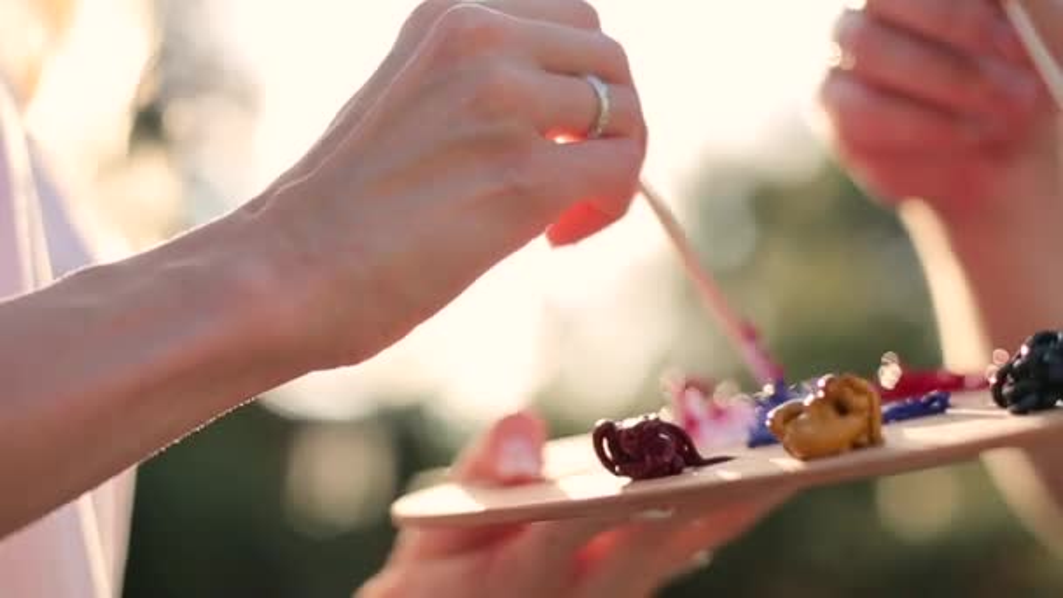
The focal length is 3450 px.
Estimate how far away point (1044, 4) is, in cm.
103.0
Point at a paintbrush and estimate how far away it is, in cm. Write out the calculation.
Pixel: (715, 296)
Endpoints: (640, 182), (773, 383)
Size in the image = √((773 − 640)² + (383 − 182)²) = 241 px
Actual size ≈ 7.5 cm
Depth = focal length × actual size ÷ size in the image = 3450 × 7.5 ÷ 241 = 107.4 cm
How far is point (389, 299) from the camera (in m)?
0.820
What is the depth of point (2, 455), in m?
0.788
